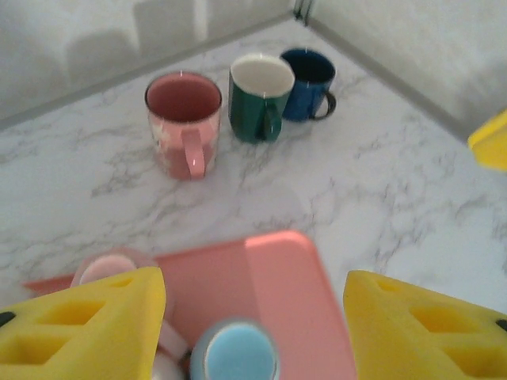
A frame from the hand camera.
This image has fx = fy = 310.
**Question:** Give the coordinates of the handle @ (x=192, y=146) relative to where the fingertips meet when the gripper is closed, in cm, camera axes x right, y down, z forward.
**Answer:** (-6.4, -7.5, 23.3)

